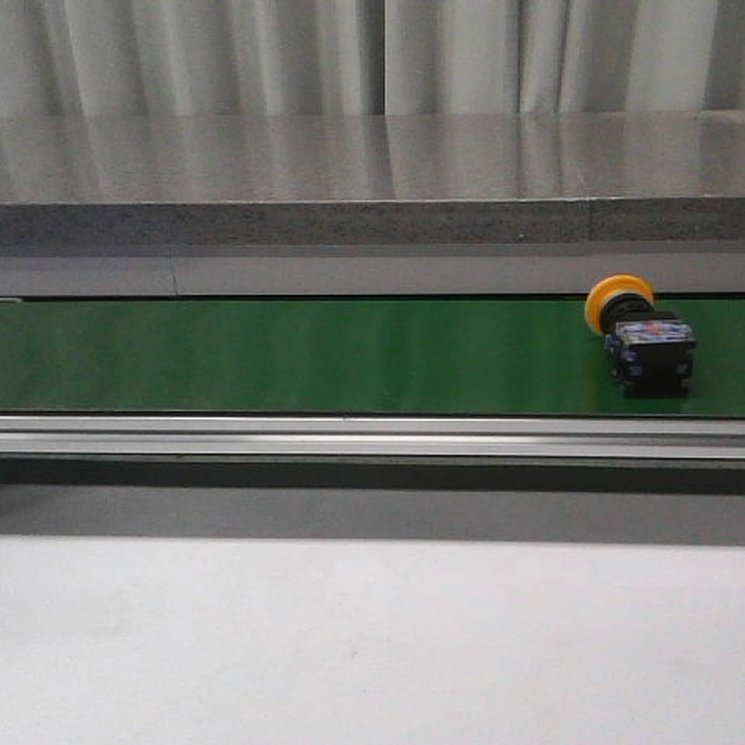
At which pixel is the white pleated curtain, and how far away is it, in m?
(28, 58), 1.250 m
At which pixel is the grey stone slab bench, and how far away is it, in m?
(39, 180), 1.298 m
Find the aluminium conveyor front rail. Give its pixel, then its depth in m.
(222, 438), 0.369 m
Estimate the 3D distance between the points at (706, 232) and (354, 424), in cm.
41.0
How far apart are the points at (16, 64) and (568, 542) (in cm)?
131.1
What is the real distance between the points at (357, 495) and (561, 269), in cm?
34.5
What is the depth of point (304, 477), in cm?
43.2
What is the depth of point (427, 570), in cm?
35.9
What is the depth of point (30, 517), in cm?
40.2
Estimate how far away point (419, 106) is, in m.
1.232
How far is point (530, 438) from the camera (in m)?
0.363
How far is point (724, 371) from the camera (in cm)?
38.9
